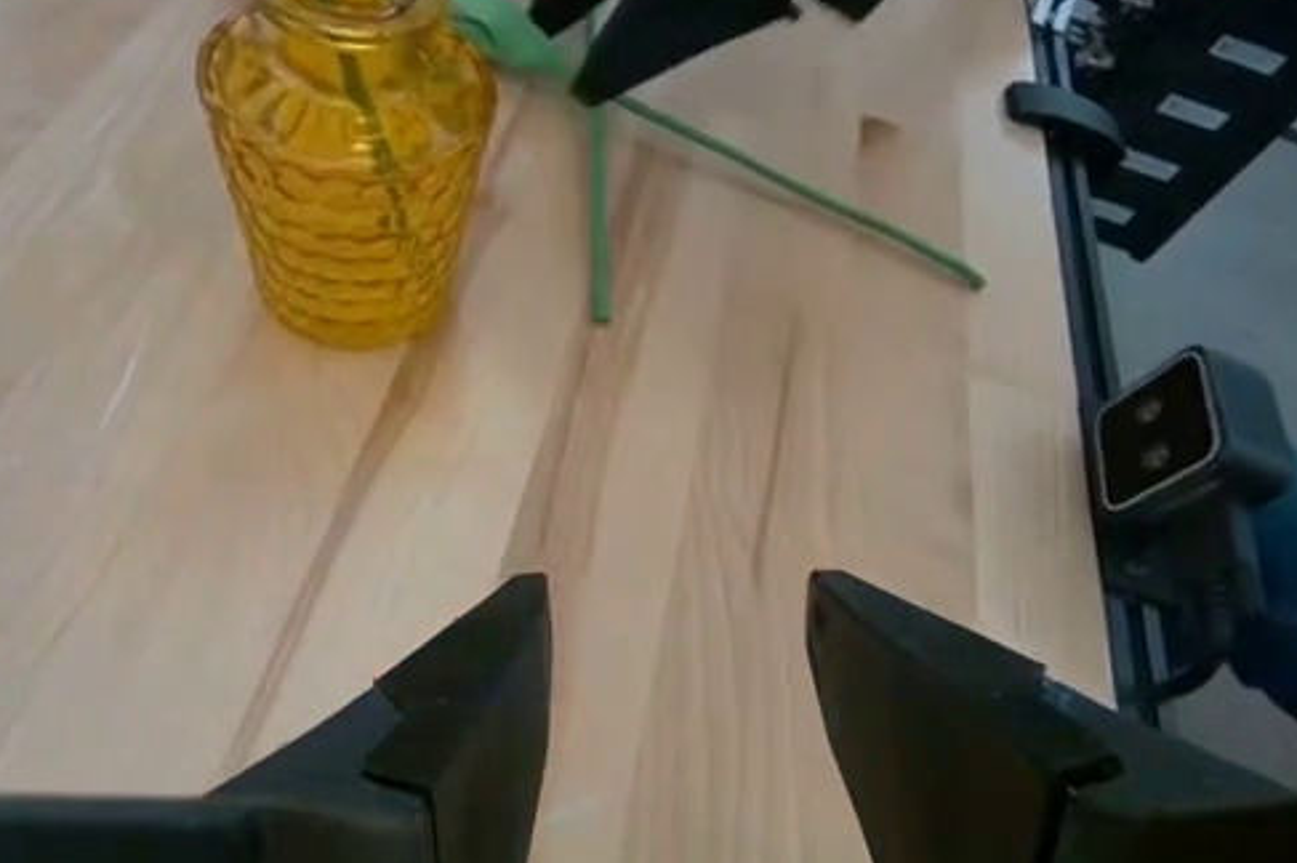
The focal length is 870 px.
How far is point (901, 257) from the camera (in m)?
0.339
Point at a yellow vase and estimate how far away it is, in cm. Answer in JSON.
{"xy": [347, 83], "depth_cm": 19.5}
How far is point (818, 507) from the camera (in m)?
0.268
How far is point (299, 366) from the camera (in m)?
0.254
